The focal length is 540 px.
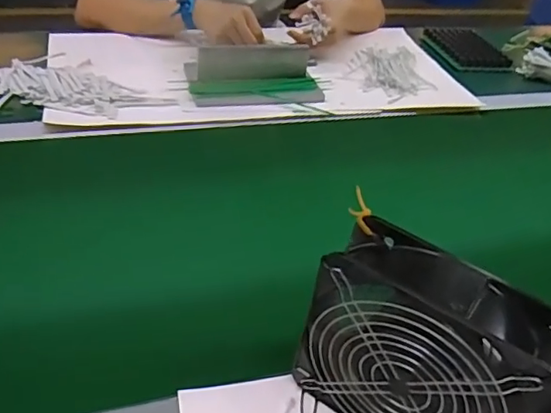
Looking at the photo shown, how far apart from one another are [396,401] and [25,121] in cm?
56.4

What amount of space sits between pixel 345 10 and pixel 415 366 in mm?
793

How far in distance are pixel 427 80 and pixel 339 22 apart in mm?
196

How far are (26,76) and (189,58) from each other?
0.24 metres

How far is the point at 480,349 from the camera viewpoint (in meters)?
0.31

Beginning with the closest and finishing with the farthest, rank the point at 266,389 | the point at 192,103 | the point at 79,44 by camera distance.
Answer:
the point at 266,389, the point at 192,103, the point at 79,44

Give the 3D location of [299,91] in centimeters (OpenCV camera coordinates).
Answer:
(3.6, -17.2, 81.5)

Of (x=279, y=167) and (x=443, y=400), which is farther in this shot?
(x=279, y=167)

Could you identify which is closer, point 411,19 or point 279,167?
point 279,167

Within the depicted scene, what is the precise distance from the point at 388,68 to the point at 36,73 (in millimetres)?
548

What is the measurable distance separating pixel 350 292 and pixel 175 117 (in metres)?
0.49

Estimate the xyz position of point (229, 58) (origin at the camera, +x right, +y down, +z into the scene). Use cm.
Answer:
(-6.9, -22.3, 82.1)

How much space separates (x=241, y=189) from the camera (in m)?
1.24

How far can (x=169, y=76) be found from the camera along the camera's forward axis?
0.82 metres

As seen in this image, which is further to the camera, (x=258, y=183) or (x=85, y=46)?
(x=258, y=183)

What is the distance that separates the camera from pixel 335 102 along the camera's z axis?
834mm

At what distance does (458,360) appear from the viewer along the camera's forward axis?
32.0cm

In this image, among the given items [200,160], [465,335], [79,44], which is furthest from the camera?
[200,160]

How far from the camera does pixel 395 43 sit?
102.2cm

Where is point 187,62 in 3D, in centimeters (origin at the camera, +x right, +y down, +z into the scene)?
(-14.0, -23.0, 86.7)

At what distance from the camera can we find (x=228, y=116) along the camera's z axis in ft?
2.53

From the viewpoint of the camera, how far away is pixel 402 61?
0.96 metres

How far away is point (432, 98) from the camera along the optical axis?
87.1cm
